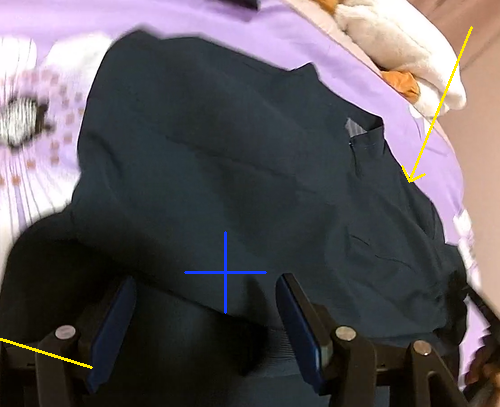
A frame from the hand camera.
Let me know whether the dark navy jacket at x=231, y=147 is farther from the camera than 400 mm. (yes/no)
no
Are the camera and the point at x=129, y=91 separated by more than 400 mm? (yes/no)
no
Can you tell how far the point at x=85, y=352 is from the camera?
59 mm
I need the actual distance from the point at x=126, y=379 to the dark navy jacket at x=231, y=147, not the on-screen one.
146 mm
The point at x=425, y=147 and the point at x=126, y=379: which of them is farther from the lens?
the point at x=425, y=147
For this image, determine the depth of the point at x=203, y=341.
129 mm
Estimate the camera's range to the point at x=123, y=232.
123 mm
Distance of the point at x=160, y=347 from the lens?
116 mm
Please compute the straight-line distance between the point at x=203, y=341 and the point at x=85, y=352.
79 mm
